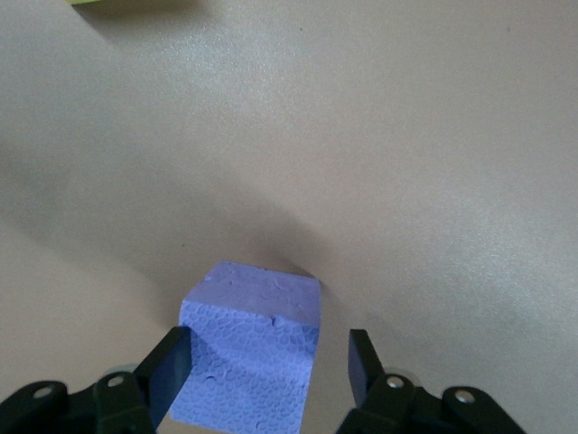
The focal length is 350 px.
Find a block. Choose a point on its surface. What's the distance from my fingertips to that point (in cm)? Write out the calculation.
Where the fingertips would meet: pixel (269, 353), depth ≈ 16.4 cm
Block: pixel (251, 316), depth ≈ 14.4 cm
Ahead = object depth - fingertip depth = 14.4 - 16.4 = -2.0 cm
Right of the fingertips ≈ -0.6 cm
Down from the fingertips ≈ -2.3 cm
Distance = sqrt(ahead^2 + right^2 + down^2) = sqrt((-2.0)^2 + (-0.6)^2 + (-2.3)^2) = 3.1 cm
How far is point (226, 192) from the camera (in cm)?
19.8
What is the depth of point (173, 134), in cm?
19.5
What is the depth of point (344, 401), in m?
0.21
